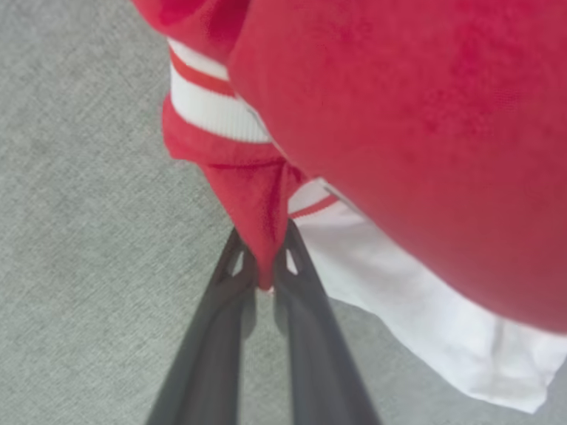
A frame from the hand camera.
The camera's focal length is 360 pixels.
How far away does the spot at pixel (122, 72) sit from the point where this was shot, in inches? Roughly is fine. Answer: I'd say 5 in.
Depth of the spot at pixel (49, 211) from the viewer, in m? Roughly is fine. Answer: 0.13 m.
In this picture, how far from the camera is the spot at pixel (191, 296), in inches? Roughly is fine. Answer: The spot at pixel (191, 296) sits about 5 in away.
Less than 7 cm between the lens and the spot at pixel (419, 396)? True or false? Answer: false
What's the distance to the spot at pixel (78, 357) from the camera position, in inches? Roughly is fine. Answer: 6 in from the camera.
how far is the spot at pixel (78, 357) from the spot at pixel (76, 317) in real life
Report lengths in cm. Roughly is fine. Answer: I'd say 2 cm.
